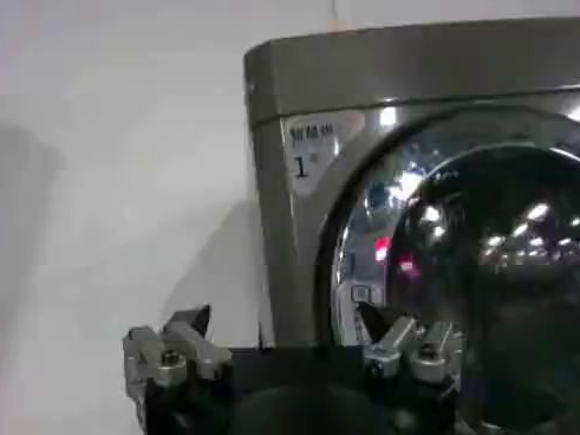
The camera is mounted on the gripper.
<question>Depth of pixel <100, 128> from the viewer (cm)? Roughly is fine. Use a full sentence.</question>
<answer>The distance between the lens and pixel <100, 128> is 158 cm.</answer>
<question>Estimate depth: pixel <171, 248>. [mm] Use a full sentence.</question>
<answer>Pixel <171, 248> sits 1467 mm from the camera.</answer>
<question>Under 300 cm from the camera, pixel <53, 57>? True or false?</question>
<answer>True.</answer>
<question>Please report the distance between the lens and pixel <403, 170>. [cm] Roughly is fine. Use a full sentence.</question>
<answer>The camera is separated from pixel <403, 170> by 56 cm.</answer>
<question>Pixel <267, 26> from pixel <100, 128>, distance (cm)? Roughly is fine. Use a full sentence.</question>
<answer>Pixel <100, 128> lies at a distance from pixel <267, 26> of about 87 cm.</answer>
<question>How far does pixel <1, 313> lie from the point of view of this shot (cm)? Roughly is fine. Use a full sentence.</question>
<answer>From the lens, pixel <1, 313> is about 134 cm away.</answer>
